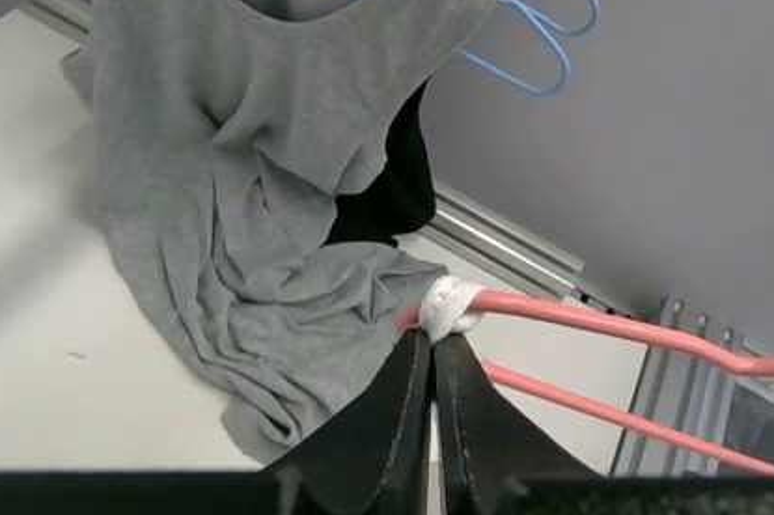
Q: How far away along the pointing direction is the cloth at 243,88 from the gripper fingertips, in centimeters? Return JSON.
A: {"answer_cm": 34.9}
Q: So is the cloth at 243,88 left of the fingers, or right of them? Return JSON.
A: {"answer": "left"}
